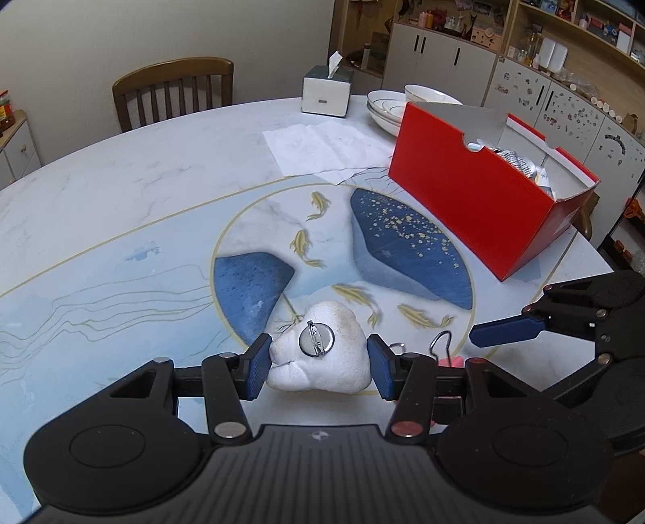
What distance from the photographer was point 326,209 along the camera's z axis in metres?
0.32

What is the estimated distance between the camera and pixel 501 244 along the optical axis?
265mm

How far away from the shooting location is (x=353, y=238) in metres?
0.30

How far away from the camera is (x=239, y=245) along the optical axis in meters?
0.27

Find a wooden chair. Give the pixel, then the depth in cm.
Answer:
(173,71), 81.2 cm

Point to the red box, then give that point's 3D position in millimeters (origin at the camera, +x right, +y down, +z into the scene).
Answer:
(476,201), at (163, -69, 277)

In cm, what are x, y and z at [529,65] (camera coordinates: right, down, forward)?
(141.1, -136.1, 129.7)

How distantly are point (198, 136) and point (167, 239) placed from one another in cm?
24.1

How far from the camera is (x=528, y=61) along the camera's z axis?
1300 millimetres

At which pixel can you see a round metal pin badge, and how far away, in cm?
(316, 338), 14.7 cm

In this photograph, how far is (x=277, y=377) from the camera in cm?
14.4

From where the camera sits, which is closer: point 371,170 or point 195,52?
point 371,170

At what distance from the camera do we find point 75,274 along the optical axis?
0.740ft

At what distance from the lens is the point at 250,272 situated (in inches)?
9.95

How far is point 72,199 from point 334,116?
463 millimetres

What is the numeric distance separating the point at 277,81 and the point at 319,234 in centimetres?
114.5

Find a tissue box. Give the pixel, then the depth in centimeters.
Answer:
(327, 90), 47.7 centimeters

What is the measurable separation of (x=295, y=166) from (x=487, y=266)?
0.26m

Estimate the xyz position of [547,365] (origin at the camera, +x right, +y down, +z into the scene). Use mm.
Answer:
(215, 91, 213)

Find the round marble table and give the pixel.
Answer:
[120,193]

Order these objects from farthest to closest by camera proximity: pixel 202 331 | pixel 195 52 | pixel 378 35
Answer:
pixel 378 35, pixel 195 52, pixel 202 331

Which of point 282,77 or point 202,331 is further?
point 282,77
